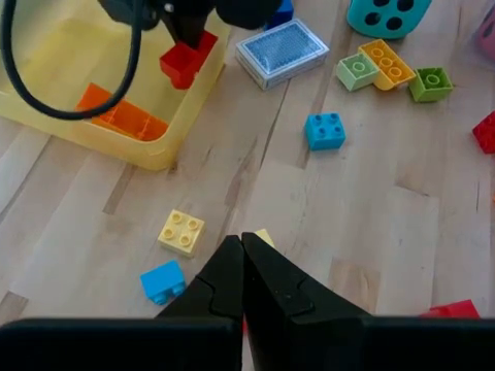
Query: Splitting the image down the middle, would the left piece hold less or more of the blue block @ (162, 281) than the right piece?
Result: More
Query: With columns numbered from the right edge, is the column shift that would bring the yellow bin @ (70, 44) to the centre positive or negative?
Result: Negative
Query: Which border of the frame, right or left, lies nearest the blue block @ (162, 281)?
Result: Left
